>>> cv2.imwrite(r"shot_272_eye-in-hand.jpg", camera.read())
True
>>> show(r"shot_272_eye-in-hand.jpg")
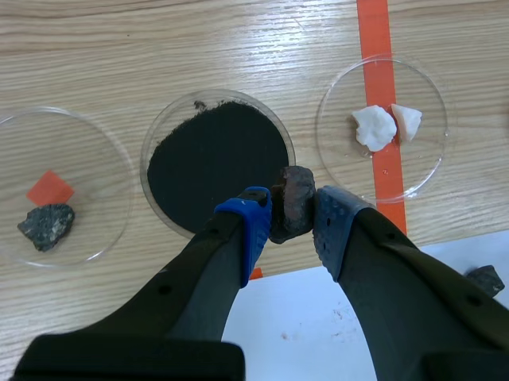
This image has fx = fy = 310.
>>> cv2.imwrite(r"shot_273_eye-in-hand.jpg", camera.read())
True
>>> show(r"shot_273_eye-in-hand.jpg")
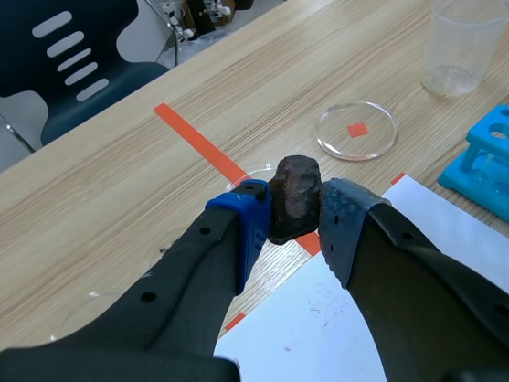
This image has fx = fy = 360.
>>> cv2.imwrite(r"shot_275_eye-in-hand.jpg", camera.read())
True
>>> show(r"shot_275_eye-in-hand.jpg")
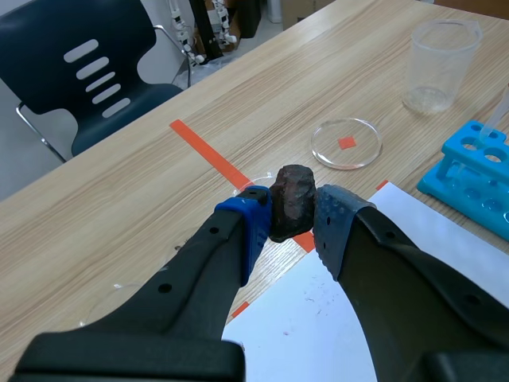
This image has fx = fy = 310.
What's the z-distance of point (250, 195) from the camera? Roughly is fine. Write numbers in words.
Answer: thirteen centimetres
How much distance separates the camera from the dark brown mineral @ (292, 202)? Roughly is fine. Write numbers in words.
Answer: fifteen centimetres
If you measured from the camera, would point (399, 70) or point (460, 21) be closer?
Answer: point (460, 21)
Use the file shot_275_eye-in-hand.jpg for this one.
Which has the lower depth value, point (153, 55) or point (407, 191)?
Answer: point (407, 191)
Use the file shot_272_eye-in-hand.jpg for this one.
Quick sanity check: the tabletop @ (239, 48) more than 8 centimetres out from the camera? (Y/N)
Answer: Y
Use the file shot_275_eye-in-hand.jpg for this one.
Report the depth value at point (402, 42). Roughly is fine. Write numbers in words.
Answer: fifty-three centimetres
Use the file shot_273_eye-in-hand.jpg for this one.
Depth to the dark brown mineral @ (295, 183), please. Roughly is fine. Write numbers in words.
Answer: thirteen centimetres
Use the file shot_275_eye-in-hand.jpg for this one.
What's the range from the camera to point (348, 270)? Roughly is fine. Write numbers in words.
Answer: twelve centimetres
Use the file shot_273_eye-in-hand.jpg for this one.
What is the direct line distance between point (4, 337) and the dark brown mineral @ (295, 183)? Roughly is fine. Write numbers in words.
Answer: thirty-six centimetres
